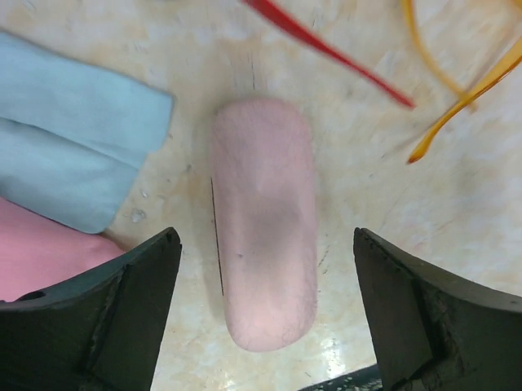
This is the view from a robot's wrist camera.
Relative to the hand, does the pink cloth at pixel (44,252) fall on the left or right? left
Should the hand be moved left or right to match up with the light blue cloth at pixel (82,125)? left
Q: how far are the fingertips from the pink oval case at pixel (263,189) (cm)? 3.7 cm
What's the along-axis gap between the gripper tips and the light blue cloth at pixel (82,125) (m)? 0.068 m
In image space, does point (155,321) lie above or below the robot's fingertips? below
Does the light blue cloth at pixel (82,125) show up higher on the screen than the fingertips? yes
